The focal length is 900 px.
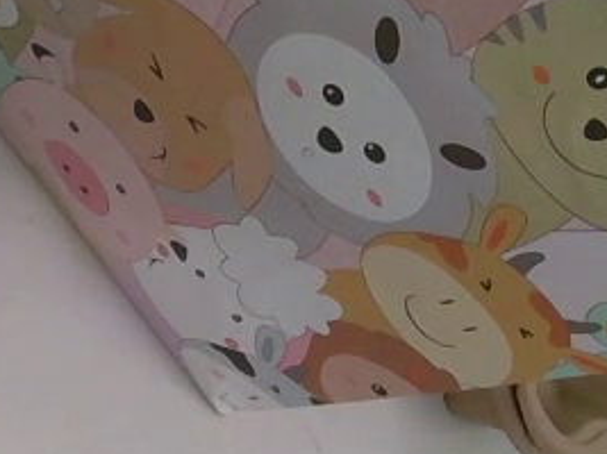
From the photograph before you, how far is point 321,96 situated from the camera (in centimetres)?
21.6

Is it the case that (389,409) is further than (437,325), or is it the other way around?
(389,409)

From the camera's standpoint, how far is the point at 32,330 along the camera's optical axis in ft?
0.96

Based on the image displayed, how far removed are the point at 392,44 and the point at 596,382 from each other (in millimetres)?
283

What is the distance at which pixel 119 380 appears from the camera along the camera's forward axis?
0.31 meters

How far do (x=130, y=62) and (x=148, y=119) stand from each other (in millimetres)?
18

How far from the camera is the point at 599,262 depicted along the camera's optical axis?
206 mm

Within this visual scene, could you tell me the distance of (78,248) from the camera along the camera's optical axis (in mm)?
311

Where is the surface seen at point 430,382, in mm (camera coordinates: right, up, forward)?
(35, -44, 257)

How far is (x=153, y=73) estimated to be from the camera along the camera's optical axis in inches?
9.45

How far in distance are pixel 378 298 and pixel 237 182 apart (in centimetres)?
5.0

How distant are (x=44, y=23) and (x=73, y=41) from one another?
0.036ft

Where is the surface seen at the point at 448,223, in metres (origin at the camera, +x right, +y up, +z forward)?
(0.033, 0.001, 0.220)

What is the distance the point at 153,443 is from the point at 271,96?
0.15 meters

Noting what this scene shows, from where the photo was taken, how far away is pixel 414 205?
22.2 cm

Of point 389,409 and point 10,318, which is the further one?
point 389,409

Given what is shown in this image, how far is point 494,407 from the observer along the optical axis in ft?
1.25

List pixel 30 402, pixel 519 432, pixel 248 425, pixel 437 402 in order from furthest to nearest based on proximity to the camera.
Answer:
pixel 437 402
pixel 519 432
pixel 248 425
pixel 30 402

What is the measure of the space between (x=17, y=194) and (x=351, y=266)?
0.414 feet

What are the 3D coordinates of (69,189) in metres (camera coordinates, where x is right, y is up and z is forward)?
(-0.079, 0.013, 0.297)

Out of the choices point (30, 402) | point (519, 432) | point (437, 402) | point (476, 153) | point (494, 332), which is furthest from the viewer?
point (437, 402)

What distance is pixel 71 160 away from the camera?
0.28m

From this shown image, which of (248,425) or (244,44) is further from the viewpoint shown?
(248,425)
